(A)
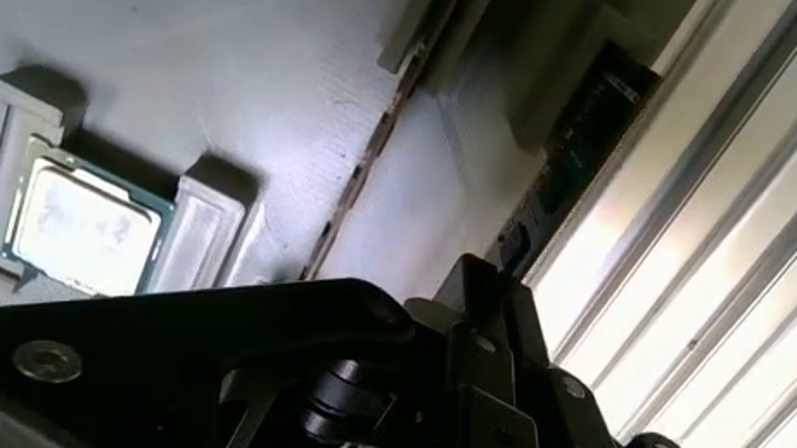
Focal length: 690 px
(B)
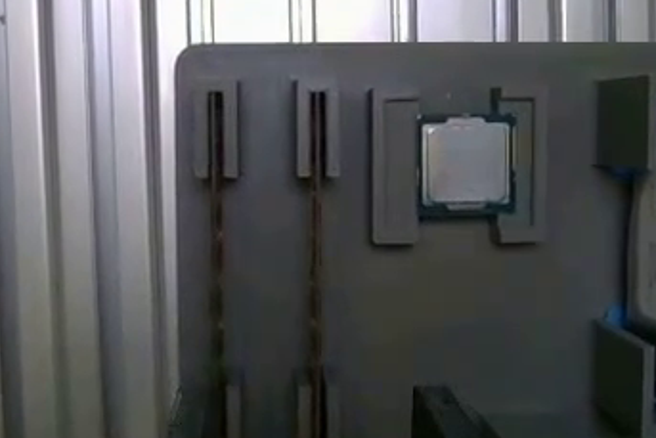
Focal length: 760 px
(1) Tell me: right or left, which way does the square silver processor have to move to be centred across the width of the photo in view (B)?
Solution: Left.
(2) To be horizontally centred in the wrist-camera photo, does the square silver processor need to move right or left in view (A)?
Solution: Right.
